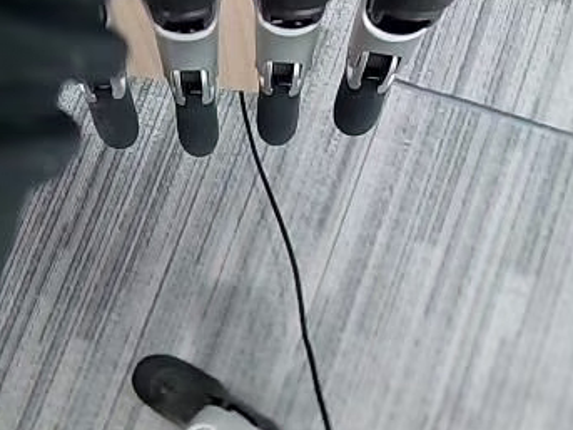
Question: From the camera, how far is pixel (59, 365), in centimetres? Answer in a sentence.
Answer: Pixel (59, 365) appears at a camera distance of 57.6 centimetres.

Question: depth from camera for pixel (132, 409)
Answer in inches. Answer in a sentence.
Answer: Pixel (132, 409) lies at roughly 22.7 inches from the camera.

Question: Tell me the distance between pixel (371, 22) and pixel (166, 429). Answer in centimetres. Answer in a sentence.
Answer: The real-world distance between pixel (371, 22) and pixel (166, 429) is approximately 55.8 centimetres.

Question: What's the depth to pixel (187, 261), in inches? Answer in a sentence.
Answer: In this image, the depth of pixel (187, 261) is roughly 24.3 inches.

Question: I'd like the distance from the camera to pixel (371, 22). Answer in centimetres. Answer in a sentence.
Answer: Along the camera's viewing axis, pixel (371, 22) is 12.5 centimetres out.

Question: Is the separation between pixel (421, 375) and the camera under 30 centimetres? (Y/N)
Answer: N.

